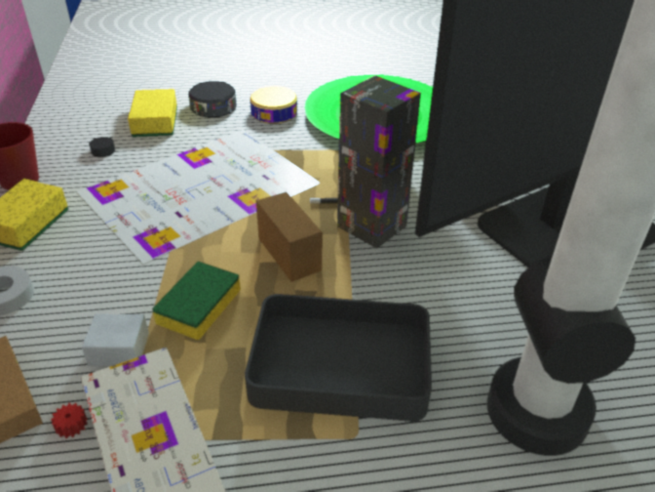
Depth of the spot at (165,142) from the viewer?
108.1 cm

what is distance between the tray @ (341,357) and the monitor @ (528,112)
34.0 cm

If you measured straight from the can @ (212,99) to the sponge @ (197,300) with a ruler, what would you get?
49.3 cm

